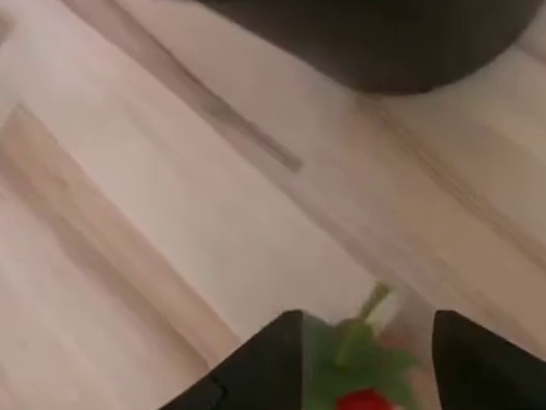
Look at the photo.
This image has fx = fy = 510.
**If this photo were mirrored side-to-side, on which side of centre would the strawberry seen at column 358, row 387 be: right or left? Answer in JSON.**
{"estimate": "left"}

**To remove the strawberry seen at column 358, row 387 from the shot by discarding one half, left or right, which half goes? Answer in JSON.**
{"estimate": "right"}

